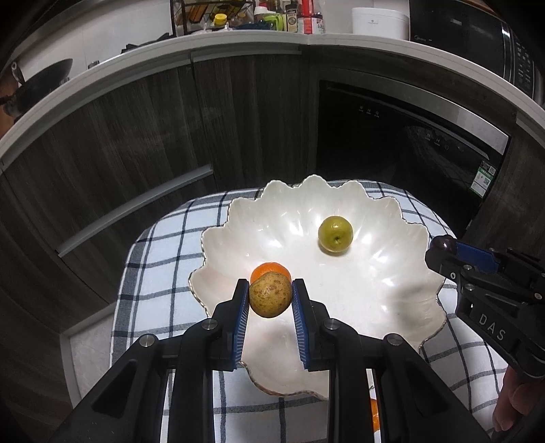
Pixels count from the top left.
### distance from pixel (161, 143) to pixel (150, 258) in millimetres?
332 mm

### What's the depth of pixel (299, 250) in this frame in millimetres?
287 mm

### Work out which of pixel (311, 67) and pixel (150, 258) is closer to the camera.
pixel (150, 258)

